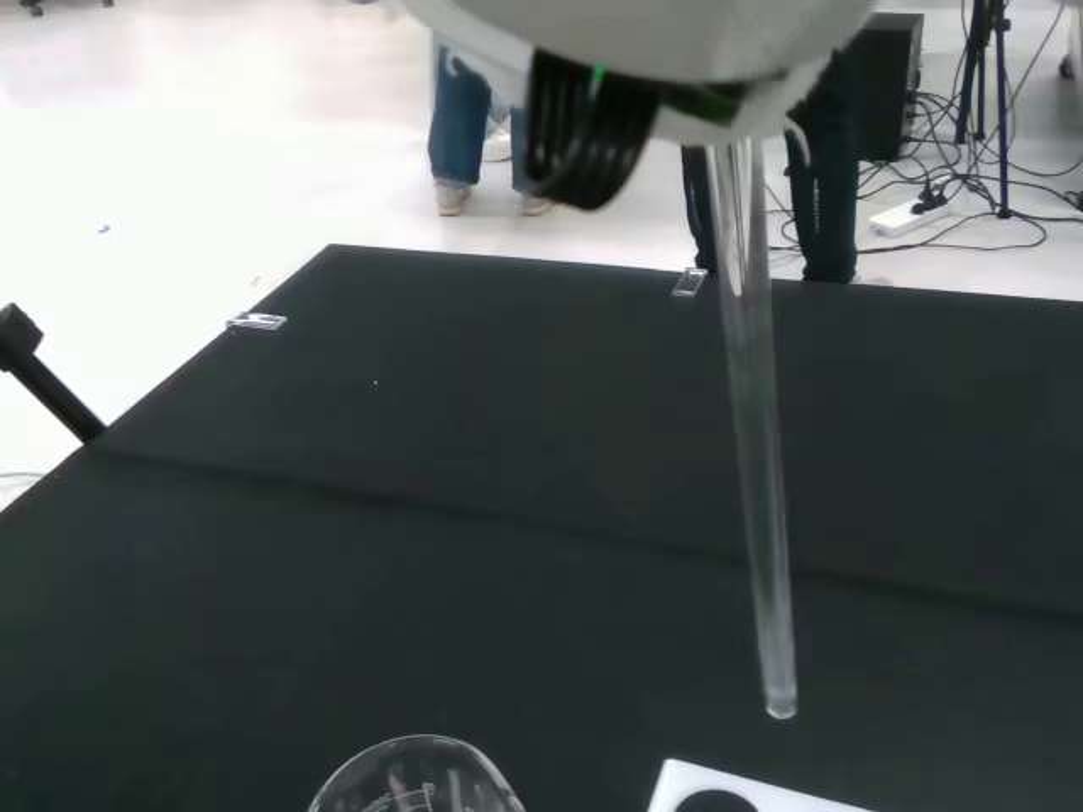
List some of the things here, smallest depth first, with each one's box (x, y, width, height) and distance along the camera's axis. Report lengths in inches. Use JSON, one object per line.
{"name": "white power strip", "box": [870, 200, 83, 37], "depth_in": 104.0}
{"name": "black box", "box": [849, 14, 75, 147], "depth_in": 110.6}

